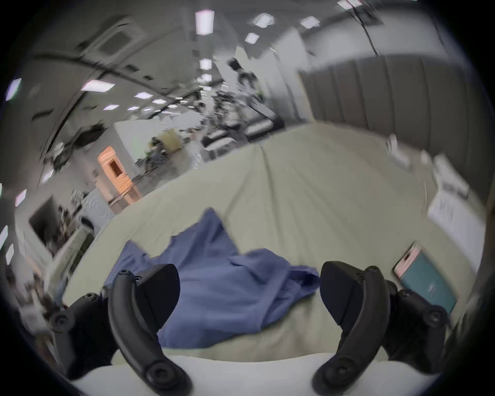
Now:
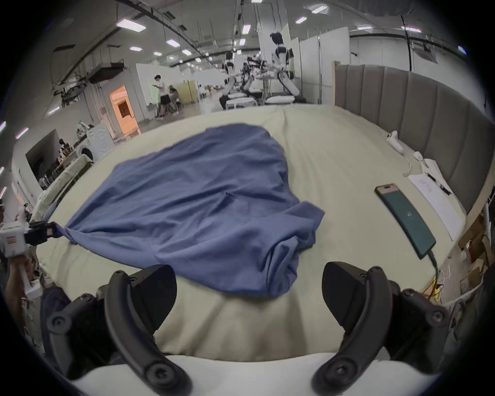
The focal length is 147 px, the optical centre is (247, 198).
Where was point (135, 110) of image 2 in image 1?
[126, 167]
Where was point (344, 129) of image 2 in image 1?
[335, 158]
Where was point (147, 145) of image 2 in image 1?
[135, 227]
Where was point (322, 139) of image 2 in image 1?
[315, 192]
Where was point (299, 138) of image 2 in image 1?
[288, 200]
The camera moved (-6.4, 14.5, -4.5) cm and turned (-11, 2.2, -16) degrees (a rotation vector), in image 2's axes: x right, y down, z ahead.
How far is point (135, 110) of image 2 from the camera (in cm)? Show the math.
Match in image 1: (126, 167)
Lens distortion: too large to triangulate
Estimated depth: about 480.4 cm
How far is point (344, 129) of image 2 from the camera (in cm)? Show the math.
Match in image 1: (335, 158)
Lens distortion: too large to triangulate
Estimated depth: about 45.1 cm
